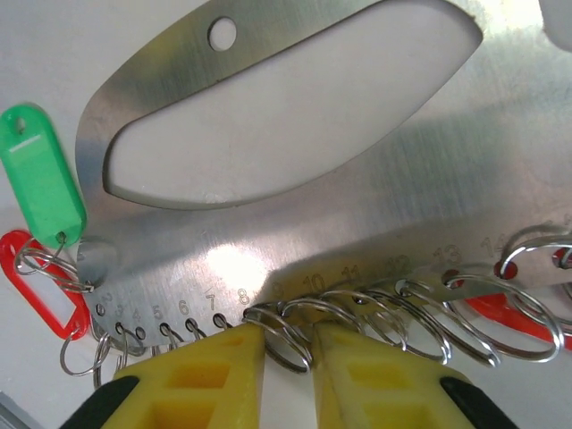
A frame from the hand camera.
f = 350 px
As seen in the picture, which way should the gripper move horizontally to close the gap between itself and the green key tag at (38, 173)?
left
robot gripper, avoid the green key tag at (38, 173): which vertical image direction?
down
Going from the green key tag at (38, 173) to the red plastic tag at (12, 241), what are the camera-frame left/right, up/down and forward/back distances? Answer in centimeters.
2.0 centimeters left; 2.3 centimeters down; 1.5 centimeters forward
